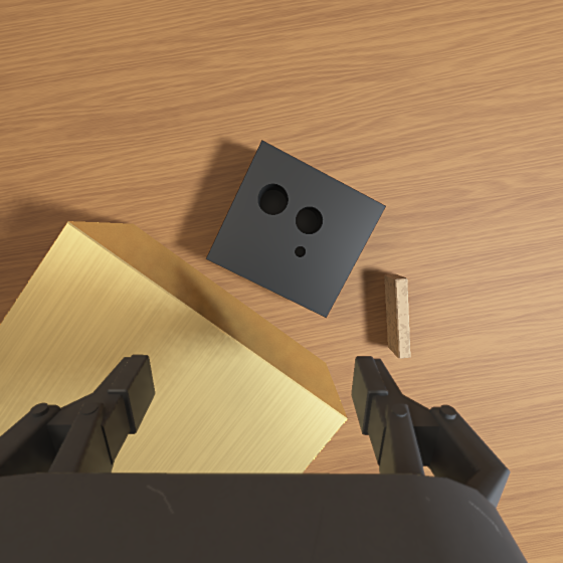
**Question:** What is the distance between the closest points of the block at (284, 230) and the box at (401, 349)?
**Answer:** 1.3 inches

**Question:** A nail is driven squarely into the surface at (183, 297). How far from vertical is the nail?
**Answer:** 89 degrees

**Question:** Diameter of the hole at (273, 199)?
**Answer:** 0.8 inches

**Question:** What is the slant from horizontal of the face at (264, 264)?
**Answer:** 0 degrees

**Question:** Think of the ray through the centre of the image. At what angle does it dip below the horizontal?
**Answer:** 81 degrees

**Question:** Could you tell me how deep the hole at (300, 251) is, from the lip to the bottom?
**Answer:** 0.4 inches

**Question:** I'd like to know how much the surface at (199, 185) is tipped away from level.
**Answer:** 0 degrees

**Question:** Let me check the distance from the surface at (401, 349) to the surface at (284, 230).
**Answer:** 4.9 inches

